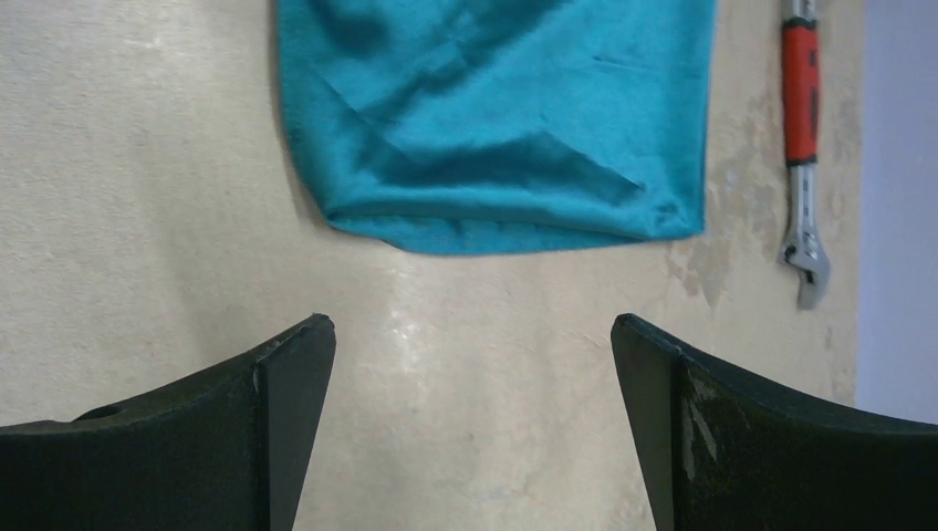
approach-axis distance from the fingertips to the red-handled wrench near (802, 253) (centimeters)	16.9
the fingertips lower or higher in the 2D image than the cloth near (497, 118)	lower
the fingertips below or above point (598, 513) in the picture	above
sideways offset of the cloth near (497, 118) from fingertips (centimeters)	right: 1.0
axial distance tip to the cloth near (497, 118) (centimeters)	10.8
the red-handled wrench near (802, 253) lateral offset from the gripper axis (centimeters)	right: 26.1
